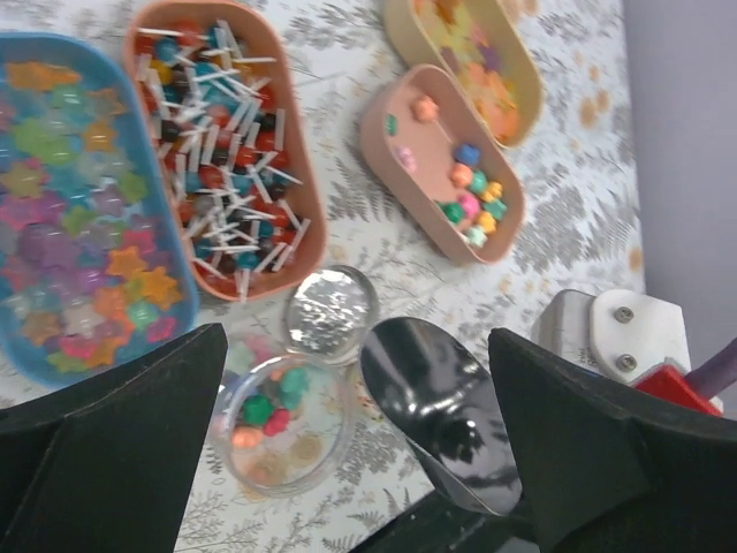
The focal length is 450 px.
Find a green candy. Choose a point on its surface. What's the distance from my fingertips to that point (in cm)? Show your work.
Where the fingertips would meet: pixel (355, 335), depth ≈ 14.9 cm
Green candy: pixel (257, 409), depth ≈ 33.2 cm
Forward = object depth − fingertip depth = 33.2 − 14.9 = 18.3 cm
Right of the fingertips ≈ -7.4 cm
Down from the fingertips ≈ 7.7 cm
Straight-line distance = √(forward² + right² + down²) = √(18.3² + (-7.4)² + 7.7²) = 21.2 cm
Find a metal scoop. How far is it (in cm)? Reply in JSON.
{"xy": [462, 463], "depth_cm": 22.5}
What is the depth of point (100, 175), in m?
0.28
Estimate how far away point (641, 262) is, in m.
0.69
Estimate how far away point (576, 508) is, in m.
0.09
